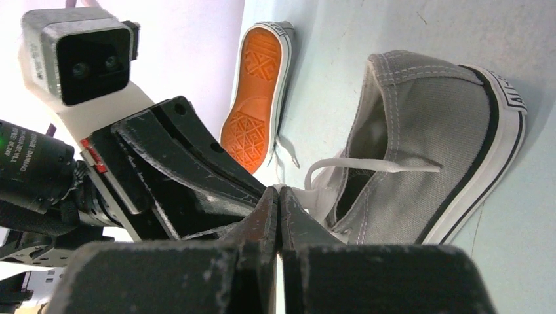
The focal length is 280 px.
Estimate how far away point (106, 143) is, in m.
0.15
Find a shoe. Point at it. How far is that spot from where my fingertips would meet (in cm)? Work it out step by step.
Where the fingertips would meet: at (278, 191), depth ≈ 14.9 cm
Shoe: at (397, 192), depth ≈ 15.9 cm
Forward = object depth - fingertip depth = 15.9 - 14.9 = 1.0 cm
Right of the fingertips ≈ 6.7 cm
Down from the fingertips ≈ 0.2 cm
Total distance = sqrt(forward^2 + right^2 + down^2) = sqrt(1.0^2 + 6.7^2 + 0.2^2) = 6.8 cm
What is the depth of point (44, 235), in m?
0.22
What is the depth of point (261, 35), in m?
0.34
